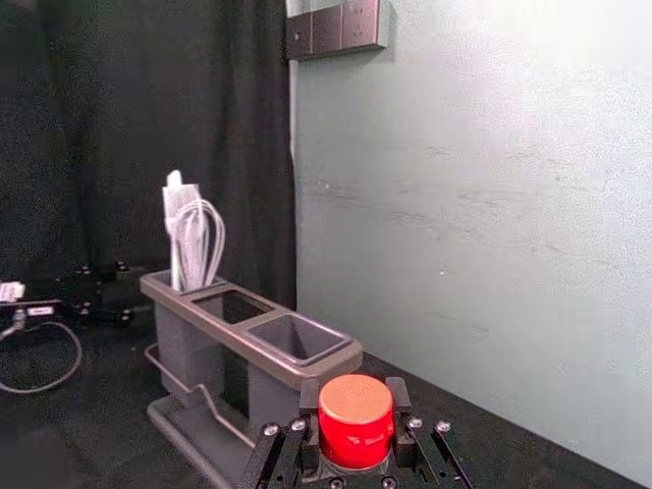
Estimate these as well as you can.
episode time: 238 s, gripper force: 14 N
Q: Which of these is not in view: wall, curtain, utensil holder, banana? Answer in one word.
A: Banana
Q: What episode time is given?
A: The episode time given is 238 s.
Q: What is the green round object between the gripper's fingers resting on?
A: It's red, not green.
Q: Looking at this photo, what's the depth of the red cap at x=356, y=420 (centimetres)? Roughly is fine. Answer in a sentence.
A: That's 12cm.
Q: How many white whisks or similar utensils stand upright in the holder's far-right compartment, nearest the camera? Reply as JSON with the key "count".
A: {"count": 0}
Q: Pick the nearer of the point at x=583, y=46 and the point at x=87, y=304. Answer in a sentence.
A: It's the point at x=87, y=304.
